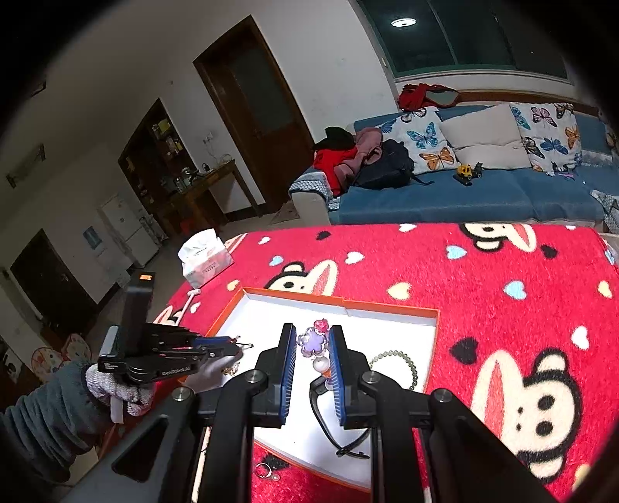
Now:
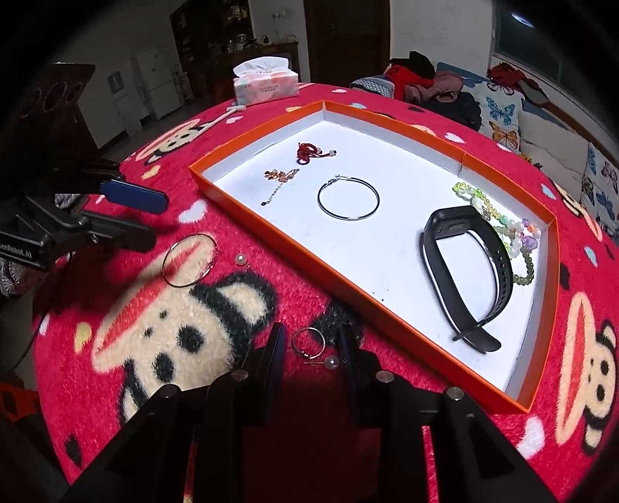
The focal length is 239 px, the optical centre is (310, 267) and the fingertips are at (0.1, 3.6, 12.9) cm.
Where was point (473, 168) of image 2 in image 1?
[355, 307]
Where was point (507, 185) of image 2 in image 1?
[388, 308]
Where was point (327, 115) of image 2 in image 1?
[250, 296]
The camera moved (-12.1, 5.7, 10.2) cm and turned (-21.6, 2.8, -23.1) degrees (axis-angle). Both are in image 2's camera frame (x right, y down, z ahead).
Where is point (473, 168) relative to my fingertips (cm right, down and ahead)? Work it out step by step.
Same point in image 1: (355, 307)
Lens distortion: too large to triangulate
Estimated depth ≈ 17.8 cm
Right of the camera ≈ 16.0 cm
Down from the camera ≈ -9.7 cm
Offset = (right, down, depth) - fingertips = (16.0, -9.7, 17.8) - (0.1, 3.6, 12.9) = (15.9, -13.3, 4.9) cm
Is that point where the fingertips would close? no
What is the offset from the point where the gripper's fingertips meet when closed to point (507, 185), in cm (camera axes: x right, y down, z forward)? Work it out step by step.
Same point in image 1: (388, 308)
Lens distortion: too large to triangulate
Estimated depth ≈ 16.0 cm
Right of the camera ≈ 18.9 cm
Down from the camera ≈ -7.9 cm
Offset = (right, down, depth) - fingertips = (18.9, -7.9, 16.0) - (0.1, 3.6, 12.9) = (18.8, -11.5, 3.1) cm
Is that point where the fingertips would close? no
